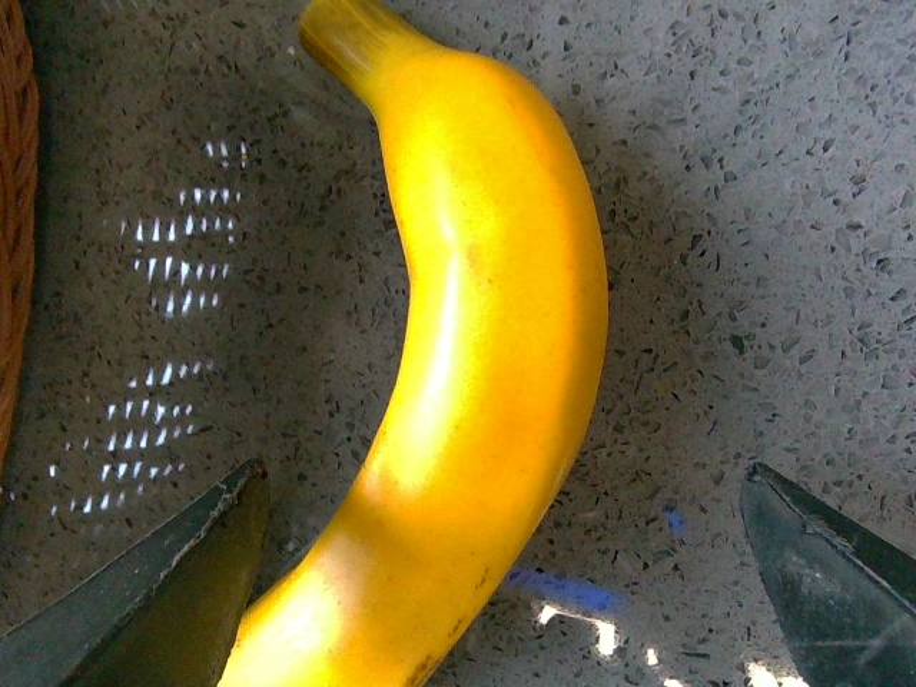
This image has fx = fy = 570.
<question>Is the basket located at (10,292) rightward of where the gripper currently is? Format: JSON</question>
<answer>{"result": false}</answer>
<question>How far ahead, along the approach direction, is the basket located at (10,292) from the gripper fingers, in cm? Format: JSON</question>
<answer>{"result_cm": 4.5}</answer>
